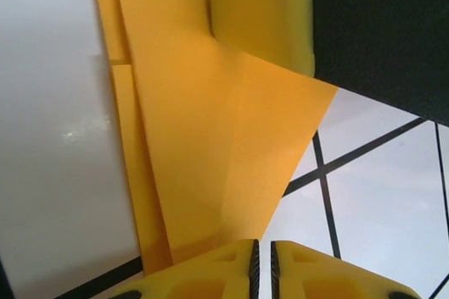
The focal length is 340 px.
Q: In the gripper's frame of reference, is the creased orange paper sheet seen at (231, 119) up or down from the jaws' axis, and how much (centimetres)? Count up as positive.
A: 3.0
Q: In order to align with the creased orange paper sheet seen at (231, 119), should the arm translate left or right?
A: left
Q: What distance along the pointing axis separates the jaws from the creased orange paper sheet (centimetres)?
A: 2.6
